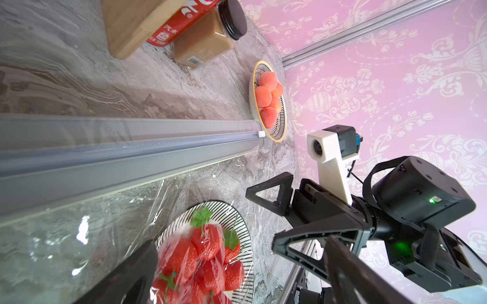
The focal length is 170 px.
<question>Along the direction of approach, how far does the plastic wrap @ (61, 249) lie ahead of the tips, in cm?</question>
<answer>2.4 centimetres</answer>
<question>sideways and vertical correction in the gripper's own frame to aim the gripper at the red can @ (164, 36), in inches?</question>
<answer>Left 3.6 inches, then up 4.3 inches</answer>
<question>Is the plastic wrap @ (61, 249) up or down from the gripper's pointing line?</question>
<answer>Down</answer>
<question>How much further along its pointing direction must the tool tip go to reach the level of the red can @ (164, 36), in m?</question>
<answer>0.179 metres</answer>
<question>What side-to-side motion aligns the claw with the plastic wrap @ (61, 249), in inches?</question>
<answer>Left 5.6 inches</answer>
